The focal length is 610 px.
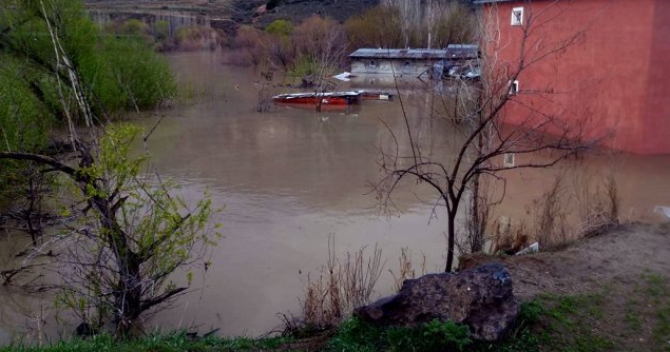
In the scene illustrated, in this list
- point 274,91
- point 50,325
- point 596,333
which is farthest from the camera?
point 274,91

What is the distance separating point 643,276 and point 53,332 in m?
6.48

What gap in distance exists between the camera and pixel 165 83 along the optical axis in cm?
2340

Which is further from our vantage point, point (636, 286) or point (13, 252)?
point (13, 252)

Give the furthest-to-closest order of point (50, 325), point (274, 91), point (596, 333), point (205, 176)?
point (274, 91) > point (205, 176) > point (50, 325) > point (596, 333)

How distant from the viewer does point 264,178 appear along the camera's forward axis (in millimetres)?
14246

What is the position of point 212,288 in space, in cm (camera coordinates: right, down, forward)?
(-164, 151, 830)

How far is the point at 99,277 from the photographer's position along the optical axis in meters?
6.63

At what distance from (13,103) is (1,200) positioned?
196cm

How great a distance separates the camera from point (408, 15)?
3767 centimetres

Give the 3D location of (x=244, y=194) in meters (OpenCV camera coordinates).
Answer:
(-1.91, 0.39, 12.96)

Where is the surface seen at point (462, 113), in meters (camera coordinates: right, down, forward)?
(1.80, -0.88, 8.62)

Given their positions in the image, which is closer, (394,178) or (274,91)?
(394,178)

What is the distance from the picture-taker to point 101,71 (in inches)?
745

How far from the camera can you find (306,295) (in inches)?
303

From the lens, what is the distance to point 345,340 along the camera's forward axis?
4.80 m

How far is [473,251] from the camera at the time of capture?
8126 mm

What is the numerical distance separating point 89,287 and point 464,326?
13.1 ft

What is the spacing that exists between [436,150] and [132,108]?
39.2ft

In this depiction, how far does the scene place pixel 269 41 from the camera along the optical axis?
135 ft

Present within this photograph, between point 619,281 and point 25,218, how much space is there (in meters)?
7.59

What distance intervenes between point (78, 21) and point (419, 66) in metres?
17.8

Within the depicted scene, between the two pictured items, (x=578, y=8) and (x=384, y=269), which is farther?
(x=578, y=8)
